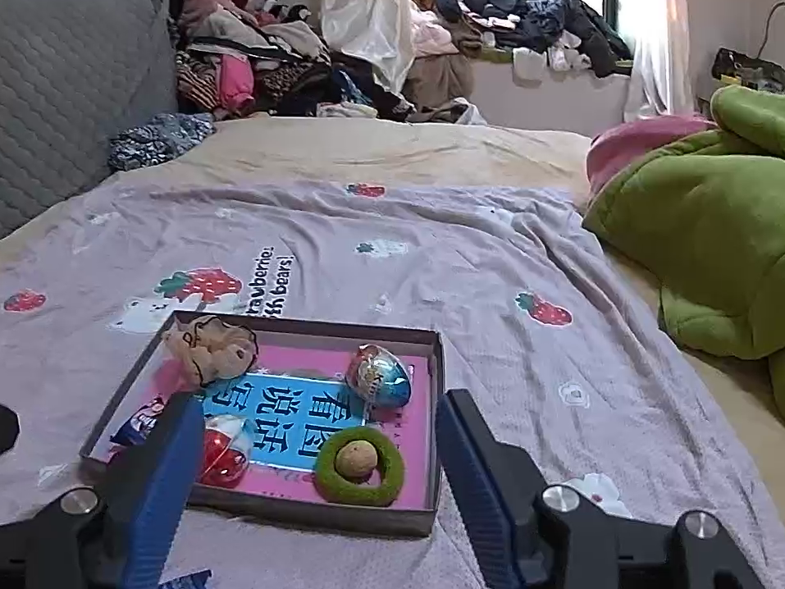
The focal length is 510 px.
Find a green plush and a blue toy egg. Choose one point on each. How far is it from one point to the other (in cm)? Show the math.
Green plush: at (335, 488), depth ≈ 36.8 cm
Blue toy egg: at (376, 373), depth ≈ 44.7 cm
Gap across the image ≈ 8.6 cm
Depth gap = 44.7 - 36.8 = 7.9 cm
Total distance = √(gap across the image² + depth gap²) = √(8.6² + 7.9²) = 11.7 cm
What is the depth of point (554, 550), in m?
0.074
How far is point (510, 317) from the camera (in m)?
0.577
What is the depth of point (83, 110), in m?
1.196
